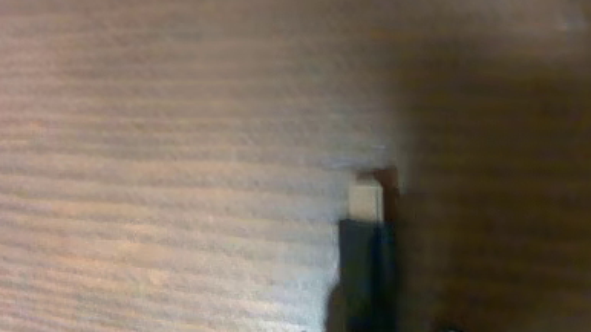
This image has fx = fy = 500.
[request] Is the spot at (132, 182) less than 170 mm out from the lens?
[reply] Yes
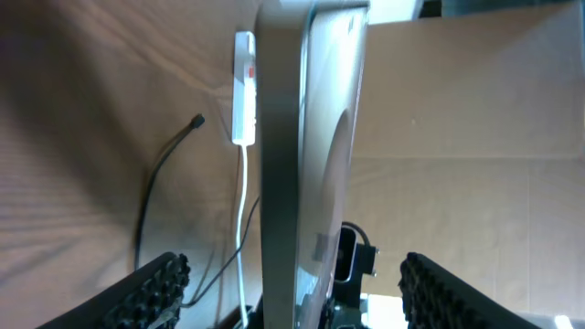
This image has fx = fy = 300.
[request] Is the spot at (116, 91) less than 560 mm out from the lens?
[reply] Yes
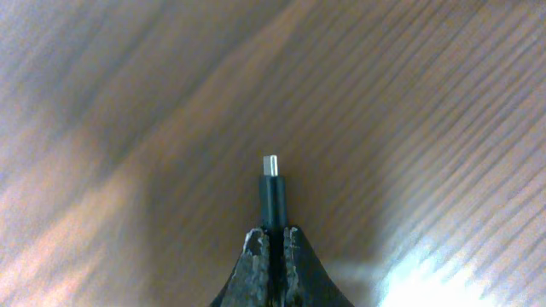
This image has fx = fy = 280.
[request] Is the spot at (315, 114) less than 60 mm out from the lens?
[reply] No
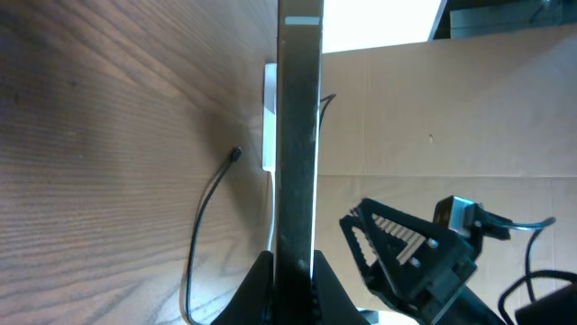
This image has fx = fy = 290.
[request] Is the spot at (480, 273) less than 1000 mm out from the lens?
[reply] Yes
